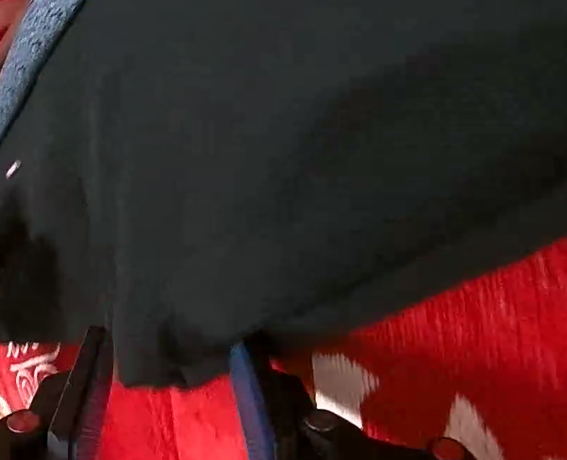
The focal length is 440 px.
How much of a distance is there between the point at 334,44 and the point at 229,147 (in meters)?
0.042

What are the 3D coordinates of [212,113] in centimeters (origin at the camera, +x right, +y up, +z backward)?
(-1.9, 3.3, -11.9)

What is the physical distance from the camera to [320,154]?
98 mm

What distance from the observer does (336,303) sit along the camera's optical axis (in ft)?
0.354

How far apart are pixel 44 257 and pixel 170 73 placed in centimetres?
15.1

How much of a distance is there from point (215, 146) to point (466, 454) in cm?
10.1

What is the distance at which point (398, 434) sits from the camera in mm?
104

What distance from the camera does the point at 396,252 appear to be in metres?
0.094

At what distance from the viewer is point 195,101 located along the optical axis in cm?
12.3

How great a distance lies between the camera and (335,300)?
107 mm

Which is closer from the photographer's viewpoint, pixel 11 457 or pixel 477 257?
pixel 11 457

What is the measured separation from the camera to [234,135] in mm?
115

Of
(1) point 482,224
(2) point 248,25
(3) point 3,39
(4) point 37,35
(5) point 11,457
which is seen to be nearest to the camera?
(5) point 11,457

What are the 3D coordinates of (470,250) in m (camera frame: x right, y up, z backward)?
(0.040, -0.004, -0.086)

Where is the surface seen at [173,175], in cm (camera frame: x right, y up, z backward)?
(-3.5, 1.7, -13.4)

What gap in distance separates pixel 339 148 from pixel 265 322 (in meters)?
0.052

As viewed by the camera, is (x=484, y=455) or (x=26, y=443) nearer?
(x=26, y=443)

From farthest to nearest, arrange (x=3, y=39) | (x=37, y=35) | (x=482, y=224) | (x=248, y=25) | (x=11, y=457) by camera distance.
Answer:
(x=3, y=39) > (x=37, y=35) > (x=248, y=25) > (x=482, y=224) > (x=11, y=457)

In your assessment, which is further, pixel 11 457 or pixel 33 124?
pixel 33 124

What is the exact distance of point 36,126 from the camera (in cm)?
20.1

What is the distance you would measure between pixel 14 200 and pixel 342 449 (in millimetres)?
253

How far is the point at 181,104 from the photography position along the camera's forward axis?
0.416 ft

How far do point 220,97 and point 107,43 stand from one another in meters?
0.067
